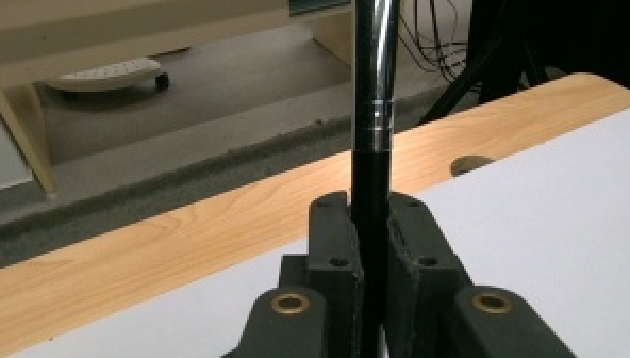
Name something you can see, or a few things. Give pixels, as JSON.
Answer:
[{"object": "black pen", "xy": [373, 175]}]

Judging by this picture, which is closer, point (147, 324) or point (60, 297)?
point (147, 324)

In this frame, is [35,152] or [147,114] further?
[147,114]

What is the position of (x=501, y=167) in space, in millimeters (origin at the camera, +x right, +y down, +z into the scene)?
(152, -9, 378)

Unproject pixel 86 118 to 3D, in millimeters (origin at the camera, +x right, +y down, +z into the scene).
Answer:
(-800, -211, 1628)

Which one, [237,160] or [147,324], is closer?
[147,324]

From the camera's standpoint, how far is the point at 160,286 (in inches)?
12.48

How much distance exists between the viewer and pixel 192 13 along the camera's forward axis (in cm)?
125.6

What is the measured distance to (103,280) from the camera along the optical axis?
12.68 inches

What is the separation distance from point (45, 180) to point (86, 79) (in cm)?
46.4

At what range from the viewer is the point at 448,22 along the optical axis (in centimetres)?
189.6

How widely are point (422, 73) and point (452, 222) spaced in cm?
163.6

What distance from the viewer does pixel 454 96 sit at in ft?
4.75

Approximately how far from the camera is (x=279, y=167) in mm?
1395

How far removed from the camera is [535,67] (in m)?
1.38

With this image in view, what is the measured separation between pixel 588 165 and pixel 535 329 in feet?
1.23

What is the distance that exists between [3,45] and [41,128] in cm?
44.6

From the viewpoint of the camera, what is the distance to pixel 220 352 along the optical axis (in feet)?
0.84
